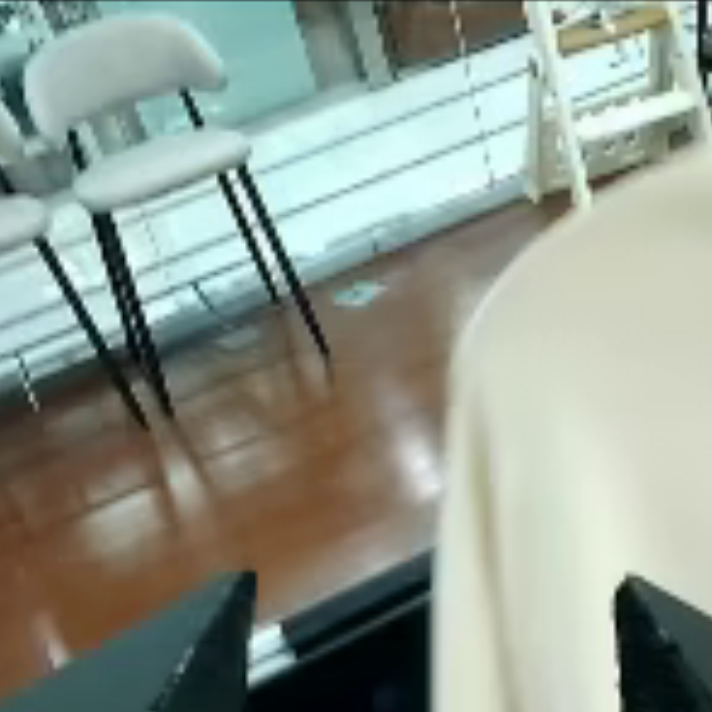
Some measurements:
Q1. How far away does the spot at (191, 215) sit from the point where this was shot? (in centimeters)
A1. 329.1 centimeters.

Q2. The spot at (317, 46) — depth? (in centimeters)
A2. 369.1 centimeters.

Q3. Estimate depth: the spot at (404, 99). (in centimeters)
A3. 360.1 centimeters.

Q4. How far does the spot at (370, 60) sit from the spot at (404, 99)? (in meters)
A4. 0.185 meters.

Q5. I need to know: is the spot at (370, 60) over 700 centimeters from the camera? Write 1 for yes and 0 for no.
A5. 0

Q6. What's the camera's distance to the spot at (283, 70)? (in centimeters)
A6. 368.2 centimeters.

